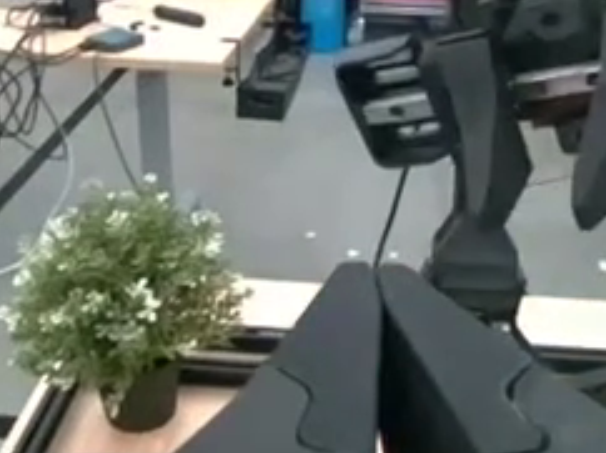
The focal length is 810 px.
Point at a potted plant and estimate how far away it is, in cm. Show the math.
Pixel: (126, 286)
Edge pixels: (70, 384), (178, 209)
Apparent span = sqrt((178 - 70)^2 + (384 - 209)^2) = 206 px
Actual span ≈ 16.4 cm
Depth = focal length * actual span / apparent span = 810 * 16.4 / 206 = 64.5 cm
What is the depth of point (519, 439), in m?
0.06
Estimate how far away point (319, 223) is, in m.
2.84
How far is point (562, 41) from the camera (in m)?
0.30
